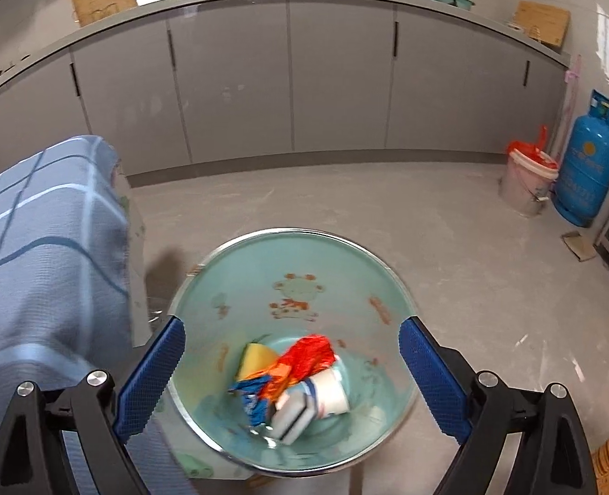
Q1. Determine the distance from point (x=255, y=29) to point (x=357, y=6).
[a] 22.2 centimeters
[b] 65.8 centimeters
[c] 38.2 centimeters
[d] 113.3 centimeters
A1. [c]

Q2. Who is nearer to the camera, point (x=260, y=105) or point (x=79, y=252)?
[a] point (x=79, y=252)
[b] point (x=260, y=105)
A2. [a]

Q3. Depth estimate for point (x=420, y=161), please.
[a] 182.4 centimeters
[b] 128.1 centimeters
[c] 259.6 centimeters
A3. [b]

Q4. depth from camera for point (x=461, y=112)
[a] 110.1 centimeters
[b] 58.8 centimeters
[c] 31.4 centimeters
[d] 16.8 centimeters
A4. [a]

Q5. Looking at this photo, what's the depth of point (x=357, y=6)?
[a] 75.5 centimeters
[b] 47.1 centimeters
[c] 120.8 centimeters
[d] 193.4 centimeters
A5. [a]

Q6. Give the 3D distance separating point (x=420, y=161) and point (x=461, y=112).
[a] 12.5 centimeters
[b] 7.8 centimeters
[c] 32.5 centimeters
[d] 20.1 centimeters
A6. [c]

